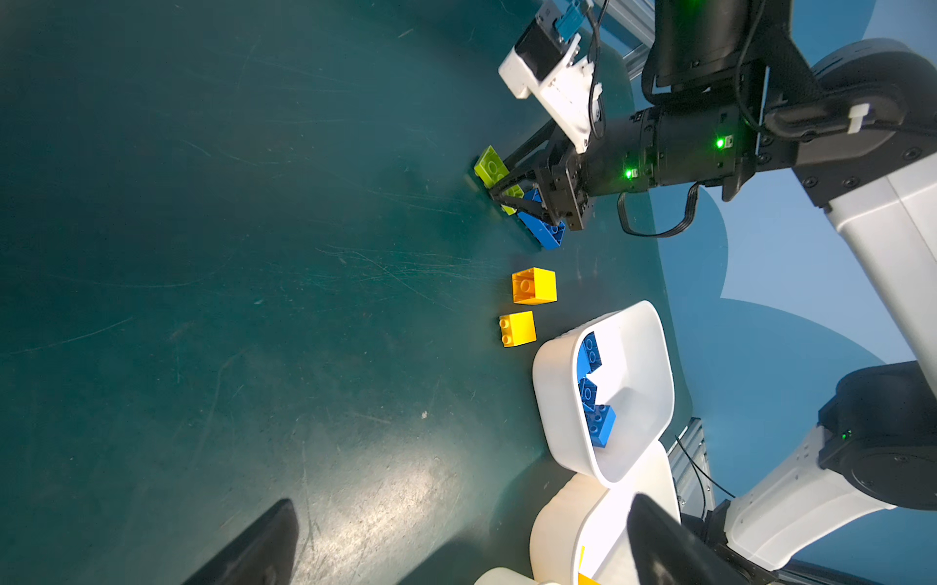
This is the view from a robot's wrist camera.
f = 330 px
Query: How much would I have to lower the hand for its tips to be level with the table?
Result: Approximately 16.6 cm.
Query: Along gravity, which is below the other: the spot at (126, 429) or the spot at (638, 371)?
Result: The spot at (126, 429).
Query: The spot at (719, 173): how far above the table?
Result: Approximately 19.2 cm.
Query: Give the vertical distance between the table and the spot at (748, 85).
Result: Approximately 21.3 cm.
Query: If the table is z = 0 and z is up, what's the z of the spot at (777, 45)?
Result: Approximately 22.7 cm.
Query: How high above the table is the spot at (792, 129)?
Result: Approximately 22.8 cm.
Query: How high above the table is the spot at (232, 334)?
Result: Approximately 0.0 cm.
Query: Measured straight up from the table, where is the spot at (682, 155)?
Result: Approximately 17.5 cm.
